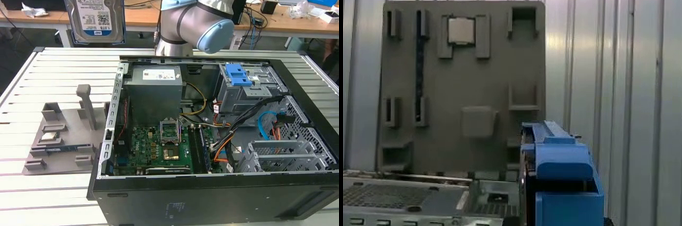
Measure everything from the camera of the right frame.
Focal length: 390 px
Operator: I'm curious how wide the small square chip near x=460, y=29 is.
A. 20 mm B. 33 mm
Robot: B
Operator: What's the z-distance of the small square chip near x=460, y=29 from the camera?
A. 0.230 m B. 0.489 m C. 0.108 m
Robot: B
